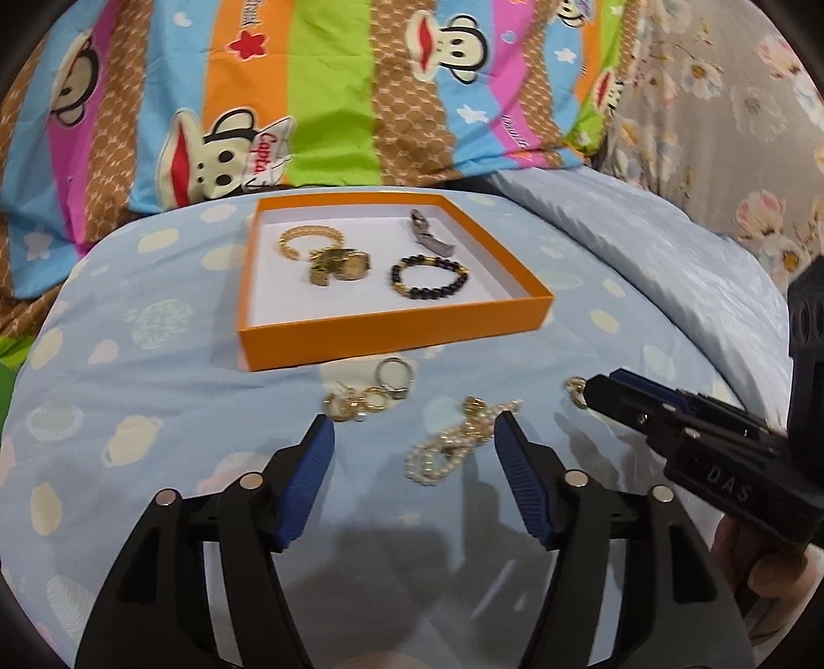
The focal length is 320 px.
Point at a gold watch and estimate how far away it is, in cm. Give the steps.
Position in the image: (342, 268)
Opposite edges: (309, 269), (370, 258)
Span in pixels = √((370 − 309)² + (269 − 258)²) = 62 px
True span ≈ 4.7 cm
Depth = focal length × true span ÷ span in pixels = 320 × 4.7 ÷ 62 = 24.3 cm
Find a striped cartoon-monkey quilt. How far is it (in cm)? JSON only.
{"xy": [309, 92], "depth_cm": 36.5}
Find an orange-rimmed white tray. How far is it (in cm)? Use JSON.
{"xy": [391, 329], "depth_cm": 17.7}
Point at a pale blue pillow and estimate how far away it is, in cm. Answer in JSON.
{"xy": [644, 247], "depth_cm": 37.8}
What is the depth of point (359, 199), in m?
0.315
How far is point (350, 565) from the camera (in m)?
0.102
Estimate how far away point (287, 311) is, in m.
0.203
